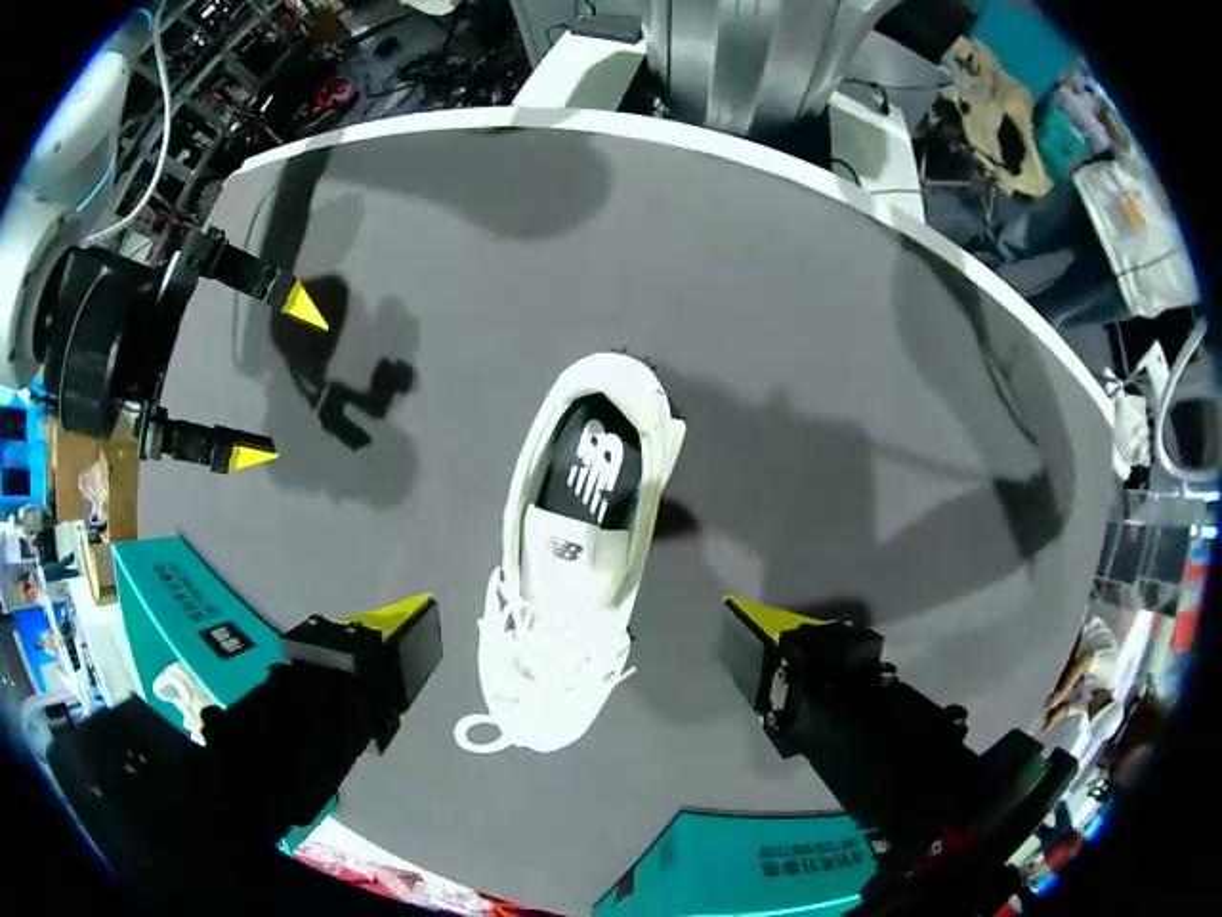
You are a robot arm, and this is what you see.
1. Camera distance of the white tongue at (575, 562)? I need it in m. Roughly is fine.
0.20
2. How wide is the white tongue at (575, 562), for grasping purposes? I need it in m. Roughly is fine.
0.05
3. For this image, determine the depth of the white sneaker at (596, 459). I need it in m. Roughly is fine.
0.25
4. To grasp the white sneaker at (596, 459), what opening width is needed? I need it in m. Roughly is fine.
0.07
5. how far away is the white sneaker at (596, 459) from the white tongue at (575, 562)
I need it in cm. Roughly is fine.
7
